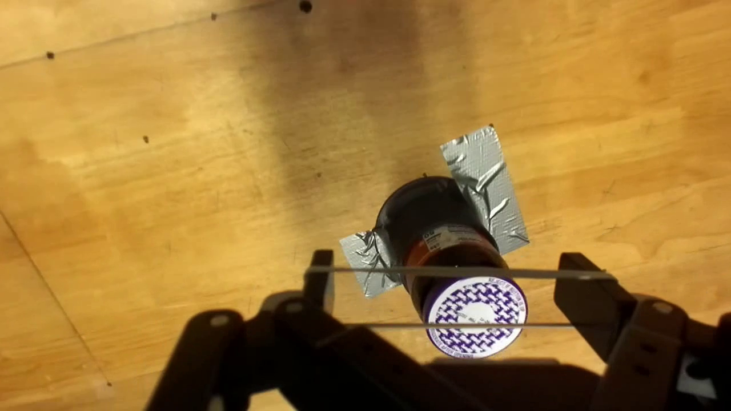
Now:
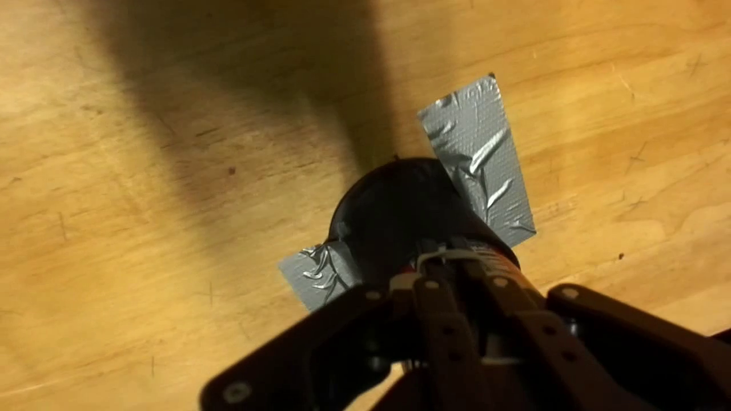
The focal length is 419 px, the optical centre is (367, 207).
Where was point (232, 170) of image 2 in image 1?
[319, 174]
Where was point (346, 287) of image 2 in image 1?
[384, 265]
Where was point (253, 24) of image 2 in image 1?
[343, 88]
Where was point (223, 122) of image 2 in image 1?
[318, 144]
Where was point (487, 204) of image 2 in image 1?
[490, 215]
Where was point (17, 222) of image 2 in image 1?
[194, 194]
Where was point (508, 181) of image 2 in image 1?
[505, 200]
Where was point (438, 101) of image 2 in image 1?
[454, 140]
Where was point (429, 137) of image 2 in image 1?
[448, 163]
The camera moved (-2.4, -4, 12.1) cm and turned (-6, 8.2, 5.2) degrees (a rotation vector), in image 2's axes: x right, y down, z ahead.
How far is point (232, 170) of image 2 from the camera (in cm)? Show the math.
Match in image 1: (319, 174)
Lens distortion: small
Without the rotation = (319, 174) rotated by (6, -8.2, -5.2) degrees = (251, 135)
Shift in y = 135 - 170 = -35 px
Pixels from centre = 135 - 207 = -72 px
Depth = (focal length * move down - pixels from centre * move ahead) / shift = (419 * (-4) - (-72) * 12.1) / (-35) = (-1676 - (-871.2)) / (-35) = -804.8 / (-35) = 23.0 cm
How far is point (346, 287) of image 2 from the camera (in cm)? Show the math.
Match in image 1: (384, 265)
Lens distortion: small
Without the rotation = (384, 265) rotated by (6, -8.2, -5.2) degrees = (327, 222)
Shift in y = 222 - 287 = -65 px
Pixels from centre = 222 - 207 = 15 px
Depth = (focal length * move down - pixels from centre * move ahead) / shift = (419 * (-4) - 15 * 12.1) / (-65) = (-1676 - 181.5) / (-65) = -1857.5 / (-65) = 28.6 cm
